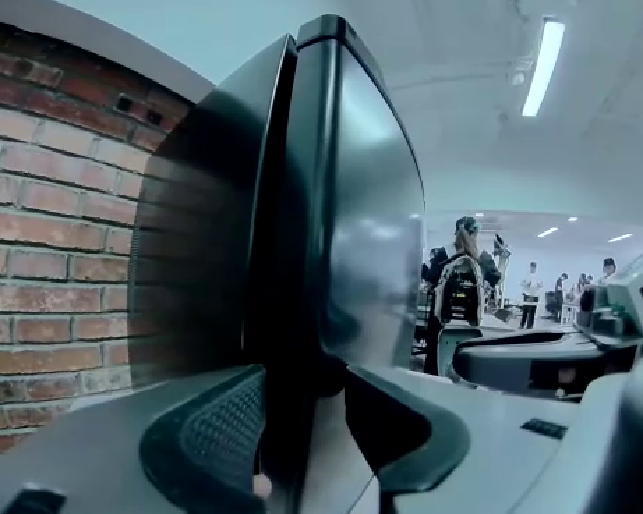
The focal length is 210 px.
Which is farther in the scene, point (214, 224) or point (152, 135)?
point (152, 135)

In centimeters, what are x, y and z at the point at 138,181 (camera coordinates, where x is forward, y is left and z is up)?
(34.5, 39.0, 16.6)

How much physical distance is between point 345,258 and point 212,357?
0.096 metres

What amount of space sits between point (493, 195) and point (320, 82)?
11.362 feet

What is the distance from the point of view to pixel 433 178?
2.904 m

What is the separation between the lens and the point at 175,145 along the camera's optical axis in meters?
0.174

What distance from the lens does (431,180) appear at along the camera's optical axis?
2914mm

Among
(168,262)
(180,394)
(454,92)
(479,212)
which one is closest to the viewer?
(180,394)

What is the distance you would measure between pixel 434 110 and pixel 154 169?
9.803 feet

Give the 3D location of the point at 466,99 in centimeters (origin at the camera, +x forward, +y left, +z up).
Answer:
(179.0, -164.0, 173.6)

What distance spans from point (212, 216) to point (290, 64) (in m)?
0.108

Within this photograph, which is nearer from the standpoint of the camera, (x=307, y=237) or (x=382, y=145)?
(x=307, y=237)

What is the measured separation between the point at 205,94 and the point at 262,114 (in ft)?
1.438

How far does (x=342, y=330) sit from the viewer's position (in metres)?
0.103

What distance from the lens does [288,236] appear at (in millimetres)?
96

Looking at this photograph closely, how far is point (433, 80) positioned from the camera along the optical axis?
1.466 meters

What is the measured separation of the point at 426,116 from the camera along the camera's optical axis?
7.358 ft

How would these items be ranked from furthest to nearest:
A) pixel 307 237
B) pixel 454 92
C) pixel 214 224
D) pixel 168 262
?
pixel 454 92 → pixel 168 262 → pixel 214 224 → pixel 307 237

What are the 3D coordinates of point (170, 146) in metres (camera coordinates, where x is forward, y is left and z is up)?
(0.183, 0.163, 0.123)

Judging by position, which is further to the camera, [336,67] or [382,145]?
[382,145]

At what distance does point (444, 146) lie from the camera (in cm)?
276.1

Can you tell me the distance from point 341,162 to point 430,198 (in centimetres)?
337.0

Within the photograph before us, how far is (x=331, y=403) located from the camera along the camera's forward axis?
95 millimetres
